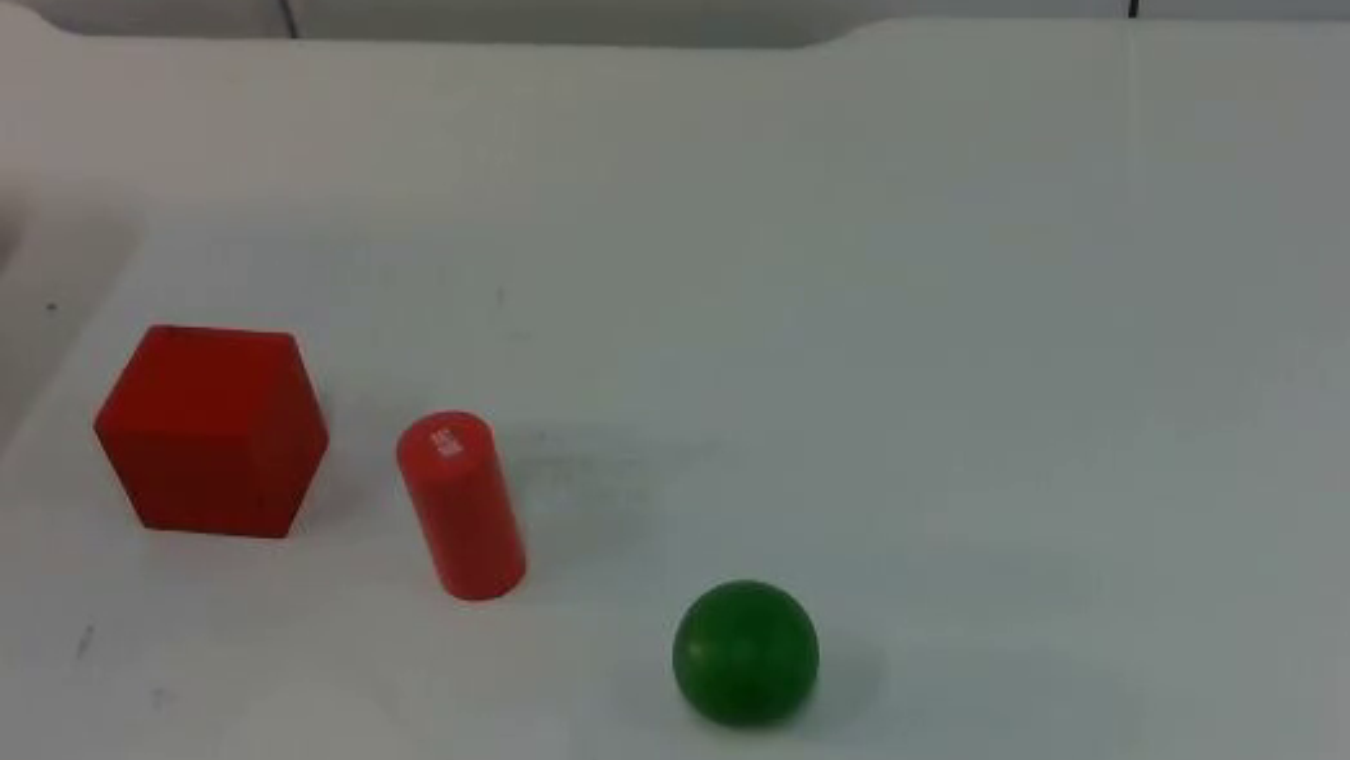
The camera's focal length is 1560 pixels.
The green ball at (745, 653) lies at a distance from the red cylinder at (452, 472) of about 4.1in.
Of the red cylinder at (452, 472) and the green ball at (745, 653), the green ball is less tall.
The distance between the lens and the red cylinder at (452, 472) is 18.3in.
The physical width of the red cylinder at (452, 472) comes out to 1.1in.
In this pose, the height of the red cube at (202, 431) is 2.0in.
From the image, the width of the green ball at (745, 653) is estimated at 1.7in.
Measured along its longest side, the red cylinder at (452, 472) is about 2.5in.
